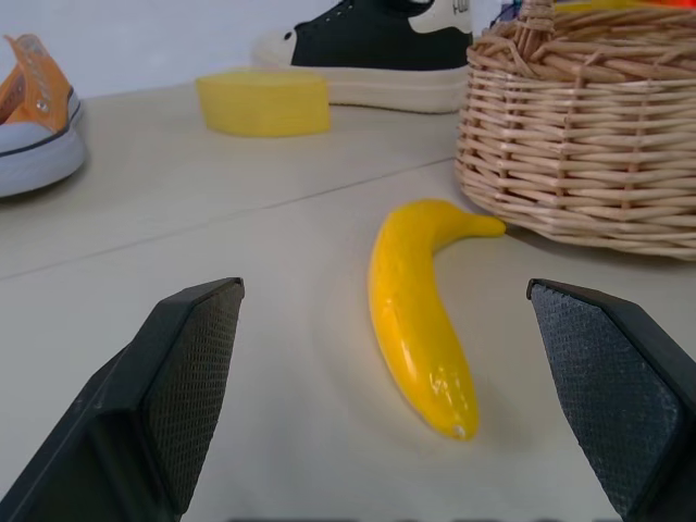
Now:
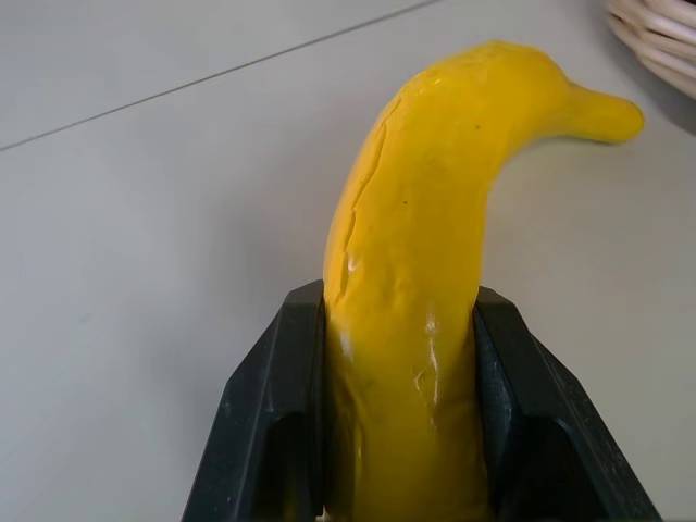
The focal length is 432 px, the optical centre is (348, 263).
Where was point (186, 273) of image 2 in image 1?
[243, 279]
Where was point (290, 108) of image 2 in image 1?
[297, 219]
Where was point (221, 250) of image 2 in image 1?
[260, 271]
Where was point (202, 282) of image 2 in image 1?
[251, 282]
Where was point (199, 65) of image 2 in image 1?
[250, 203]
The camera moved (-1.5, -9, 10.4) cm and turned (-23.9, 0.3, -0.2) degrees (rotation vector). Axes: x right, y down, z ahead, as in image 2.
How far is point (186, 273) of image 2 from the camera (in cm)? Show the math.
Same point in image 1: (243, 279)
Lens distortion: small
Without the rotation = (243, 279) rotated by (23.9, -0.3, 0.2) degrees = (233, 90)
Parallax in y = 90 - 273 = -183 px
Pixels from centre = 90 - 263 = -173 px
Depth = (focal length * move down - pixels from centre * move ahead) / parallax = (432 * (-9) - (-173) * 10.4) / (-183) = (-3888 - (-1799.2)) / (-183) = -2088.8 / (-183) = 11.4 cm
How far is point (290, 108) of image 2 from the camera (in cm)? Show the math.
Same point in image 1: (297, 219)
Lens distortion: small
Without the rotation = (297, 219) rotated by (23.9, -0.3, 0.2) degrees = (288, 16)
Parallax in y = 16 - 108 = -92 px
Pixels from centre = 16 - 263 = -247 px
Depth = (focal length * move down - pixels from centre * move ahead) / parallax = (432 * (-9) - (-247) * 10.4) / (-92) = (-3888 - (-2568.8)) / (-92) = -1319.2 / (-92) = 14.3 cm
